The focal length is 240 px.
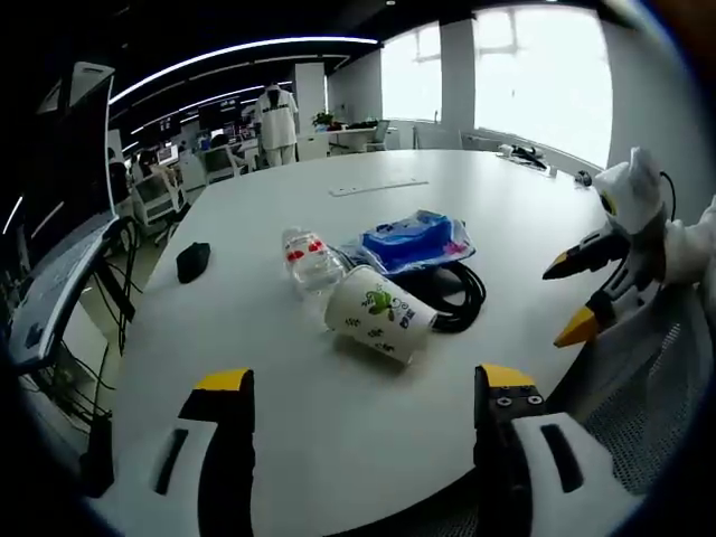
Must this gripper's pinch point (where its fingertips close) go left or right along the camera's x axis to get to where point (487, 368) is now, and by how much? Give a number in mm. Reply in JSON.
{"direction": "right", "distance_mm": 59}

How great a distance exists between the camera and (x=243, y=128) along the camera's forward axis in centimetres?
254.3

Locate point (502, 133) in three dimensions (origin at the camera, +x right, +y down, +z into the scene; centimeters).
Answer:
(162.0, -155.7, 209.6)

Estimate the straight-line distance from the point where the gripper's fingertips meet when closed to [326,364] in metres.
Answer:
0.10

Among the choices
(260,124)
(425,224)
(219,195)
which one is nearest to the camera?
(425,224)

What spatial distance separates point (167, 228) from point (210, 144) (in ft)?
3.81

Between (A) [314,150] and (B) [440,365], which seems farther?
(A) [314,150]

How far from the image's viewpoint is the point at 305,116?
4.64m

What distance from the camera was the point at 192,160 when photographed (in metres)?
3.57

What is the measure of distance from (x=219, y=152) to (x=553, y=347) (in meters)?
2.82

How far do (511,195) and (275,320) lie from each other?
0.71m

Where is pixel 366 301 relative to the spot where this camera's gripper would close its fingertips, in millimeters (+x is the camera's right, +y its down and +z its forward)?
(4, -22, 66)

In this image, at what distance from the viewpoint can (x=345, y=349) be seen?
0.22 m

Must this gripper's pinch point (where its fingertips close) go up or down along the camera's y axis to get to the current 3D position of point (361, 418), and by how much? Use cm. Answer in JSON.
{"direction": "down", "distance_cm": 7.2}

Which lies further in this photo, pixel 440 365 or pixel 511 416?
pixel 440 365

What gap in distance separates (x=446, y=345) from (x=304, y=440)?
15.8cm

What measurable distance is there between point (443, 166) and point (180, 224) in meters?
0.97

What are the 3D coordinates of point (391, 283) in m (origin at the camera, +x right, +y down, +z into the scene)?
(0.023, 0.015, 0.209)

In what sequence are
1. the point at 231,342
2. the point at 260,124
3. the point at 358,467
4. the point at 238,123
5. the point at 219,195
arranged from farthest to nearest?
the point at 238,123 → the point at 260,124 → the point at 219,195 → the point at 231,342 → the point at 358,467

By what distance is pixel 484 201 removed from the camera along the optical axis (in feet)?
1.75

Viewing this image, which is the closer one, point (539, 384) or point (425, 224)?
point (539, 384)

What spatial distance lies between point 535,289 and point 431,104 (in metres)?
3.83

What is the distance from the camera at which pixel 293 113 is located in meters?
2.27

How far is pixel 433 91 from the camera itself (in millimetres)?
2810

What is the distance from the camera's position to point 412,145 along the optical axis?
3572mm

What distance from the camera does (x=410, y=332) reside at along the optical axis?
6.87 inches

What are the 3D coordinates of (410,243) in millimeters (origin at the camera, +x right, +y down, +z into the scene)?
(55, -28, 285)
